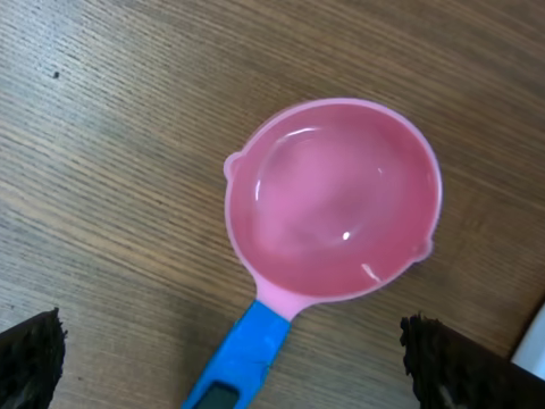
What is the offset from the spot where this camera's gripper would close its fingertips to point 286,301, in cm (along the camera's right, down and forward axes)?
(1.4, 0.3, 4.5)

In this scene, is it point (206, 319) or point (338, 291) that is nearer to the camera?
point (338, 291)

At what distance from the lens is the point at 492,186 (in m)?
0.18

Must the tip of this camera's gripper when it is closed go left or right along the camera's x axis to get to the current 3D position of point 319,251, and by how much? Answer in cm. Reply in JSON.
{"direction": "right", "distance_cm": 2.8}

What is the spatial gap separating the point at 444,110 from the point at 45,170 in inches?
6.81

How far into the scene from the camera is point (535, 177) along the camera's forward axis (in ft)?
0.59

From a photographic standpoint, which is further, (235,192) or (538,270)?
(538,270)

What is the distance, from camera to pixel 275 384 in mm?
173

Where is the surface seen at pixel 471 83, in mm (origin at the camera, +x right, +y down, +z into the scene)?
(87, -53, 169)

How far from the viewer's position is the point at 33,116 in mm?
141

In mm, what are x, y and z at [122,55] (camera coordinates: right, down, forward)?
(-61, -61, 145)

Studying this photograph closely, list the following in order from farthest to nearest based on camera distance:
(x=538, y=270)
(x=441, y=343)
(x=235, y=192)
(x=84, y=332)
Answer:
(x=538, y=270), (x=84, y=332), (x=235, y=192), (x=441, y=343)

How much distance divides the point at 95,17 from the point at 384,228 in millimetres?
142

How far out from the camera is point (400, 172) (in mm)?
142

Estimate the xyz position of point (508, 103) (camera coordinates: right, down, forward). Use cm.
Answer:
(10.5, -4.5, 17.3)

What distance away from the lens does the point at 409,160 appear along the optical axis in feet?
0.44

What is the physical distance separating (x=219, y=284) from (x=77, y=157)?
0.08 m

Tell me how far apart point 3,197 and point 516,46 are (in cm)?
23.1

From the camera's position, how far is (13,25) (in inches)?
5.38

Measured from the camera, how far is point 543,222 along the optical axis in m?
0.18

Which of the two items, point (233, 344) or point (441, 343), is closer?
point (441, 343)

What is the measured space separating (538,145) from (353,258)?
10.5cm

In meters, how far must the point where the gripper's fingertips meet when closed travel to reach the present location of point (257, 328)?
0.05

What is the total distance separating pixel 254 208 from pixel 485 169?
109mm

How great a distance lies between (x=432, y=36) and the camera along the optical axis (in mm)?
164

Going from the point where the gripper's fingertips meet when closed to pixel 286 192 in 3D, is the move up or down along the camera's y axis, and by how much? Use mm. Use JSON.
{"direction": "up", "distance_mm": 39}

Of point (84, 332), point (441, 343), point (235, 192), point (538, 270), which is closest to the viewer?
point (441, 343)
